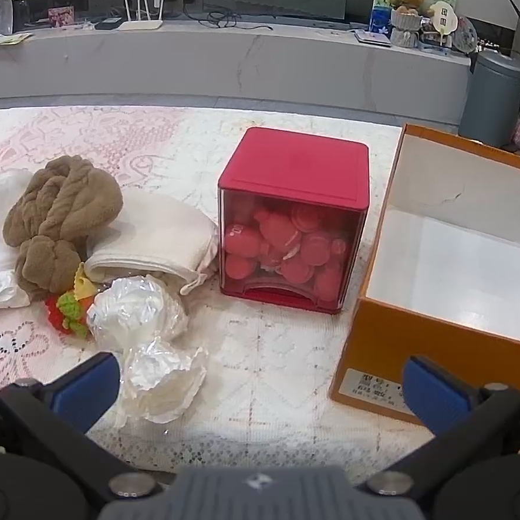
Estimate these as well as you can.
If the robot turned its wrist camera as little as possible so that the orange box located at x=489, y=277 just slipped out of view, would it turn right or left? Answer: Left.
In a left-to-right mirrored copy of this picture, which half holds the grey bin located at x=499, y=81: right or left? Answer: Left.
